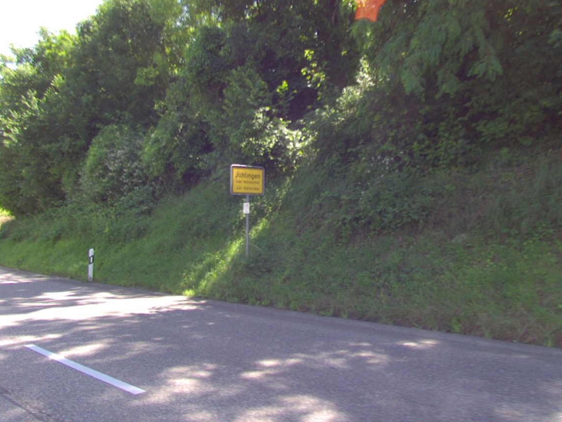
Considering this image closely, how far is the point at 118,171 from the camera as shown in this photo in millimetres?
22347

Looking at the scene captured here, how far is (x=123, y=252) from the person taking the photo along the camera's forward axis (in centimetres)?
1676

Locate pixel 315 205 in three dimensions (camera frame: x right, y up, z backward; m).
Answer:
(0.86, 0.13, -12.54)

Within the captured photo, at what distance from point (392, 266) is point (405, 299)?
1.00 meters

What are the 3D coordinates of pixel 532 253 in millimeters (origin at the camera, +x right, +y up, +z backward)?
(4053, -678, -8153)

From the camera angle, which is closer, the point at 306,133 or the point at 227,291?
the point at 227,291

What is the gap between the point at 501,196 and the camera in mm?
9130

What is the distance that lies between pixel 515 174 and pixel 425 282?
114 inches

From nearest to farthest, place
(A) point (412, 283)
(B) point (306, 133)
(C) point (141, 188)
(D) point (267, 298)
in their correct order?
(A) point (412, 283)
(D) point (267, 298)
(B) point (306, 133)
(C) point (141, 188)

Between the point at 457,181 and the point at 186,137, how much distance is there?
40.4ft

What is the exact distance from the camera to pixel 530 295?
7.42m

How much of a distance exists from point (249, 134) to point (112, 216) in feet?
30.4

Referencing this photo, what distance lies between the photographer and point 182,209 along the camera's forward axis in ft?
55.1

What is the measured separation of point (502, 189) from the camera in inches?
363

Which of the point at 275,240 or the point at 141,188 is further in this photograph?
the point at 141,188

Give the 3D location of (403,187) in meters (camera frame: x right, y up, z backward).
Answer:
(2.55, 0.46, -10.49)

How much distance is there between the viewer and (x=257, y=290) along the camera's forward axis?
10845 mm

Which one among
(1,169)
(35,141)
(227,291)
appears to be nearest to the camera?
(227,291)

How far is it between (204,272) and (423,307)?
6.29 metres

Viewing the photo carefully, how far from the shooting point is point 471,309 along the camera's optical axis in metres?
7.66

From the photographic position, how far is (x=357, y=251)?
34.2ft

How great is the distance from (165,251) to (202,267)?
8.10 feet

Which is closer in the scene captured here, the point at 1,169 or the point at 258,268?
the point at 258,268
